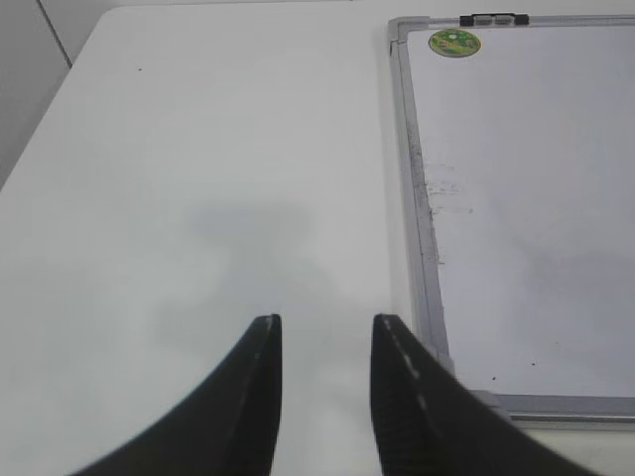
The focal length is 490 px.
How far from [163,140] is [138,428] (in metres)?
0.272

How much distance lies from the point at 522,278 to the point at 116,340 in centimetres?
29.4

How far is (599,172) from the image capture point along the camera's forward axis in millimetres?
418

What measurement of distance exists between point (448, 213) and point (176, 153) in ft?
0.844

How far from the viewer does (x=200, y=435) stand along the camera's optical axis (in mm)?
70

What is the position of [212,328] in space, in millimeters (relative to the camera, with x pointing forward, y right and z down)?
(348, -75, 76)

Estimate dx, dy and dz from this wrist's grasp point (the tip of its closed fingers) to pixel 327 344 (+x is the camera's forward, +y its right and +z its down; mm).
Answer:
(217, 4, 50)

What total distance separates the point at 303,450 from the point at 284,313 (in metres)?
0.093

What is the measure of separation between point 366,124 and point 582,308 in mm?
249

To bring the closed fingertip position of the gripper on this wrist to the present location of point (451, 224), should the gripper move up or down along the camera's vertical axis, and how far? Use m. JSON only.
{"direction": "up", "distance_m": 0.033}

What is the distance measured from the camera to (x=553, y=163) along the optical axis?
42.7 cm

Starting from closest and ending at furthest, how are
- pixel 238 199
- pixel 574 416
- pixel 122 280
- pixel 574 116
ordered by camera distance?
pixel 574 416 < pixel 122 280 < pixel 238 199 < pixel 574 116

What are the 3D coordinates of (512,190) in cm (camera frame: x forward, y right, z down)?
(41.0, 16.3, -2.6)

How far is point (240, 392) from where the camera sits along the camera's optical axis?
82 mm

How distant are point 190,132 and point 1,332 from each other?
0.235m

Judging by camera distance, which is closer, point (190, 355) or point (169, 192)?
point (190, 355)

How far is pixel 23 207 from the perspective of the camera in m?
0.430

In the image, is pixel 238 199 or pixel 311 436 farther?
pixel 238 199

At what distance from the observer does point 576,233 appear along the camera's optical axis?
1.248ft

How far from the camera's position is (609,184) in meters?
0.409

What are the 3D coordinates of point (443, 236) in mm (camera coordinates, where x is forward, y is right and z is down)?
(384, 99, 12)

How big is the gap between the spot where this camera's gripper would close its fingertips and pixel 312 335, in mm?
226

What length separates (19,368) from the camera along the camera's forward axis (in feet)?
1.101

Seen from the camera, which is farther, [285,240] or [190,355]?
[285,240]

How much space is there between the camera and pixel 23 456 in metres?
0.299

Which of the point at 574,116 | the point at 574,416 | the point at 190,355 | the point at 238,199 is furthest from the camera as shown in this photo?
the point at 574,116

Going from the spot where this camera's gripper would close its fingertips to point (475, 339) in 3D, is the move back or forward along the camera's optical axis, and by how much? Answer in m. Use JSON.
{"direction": "forward", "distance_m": 0.211}
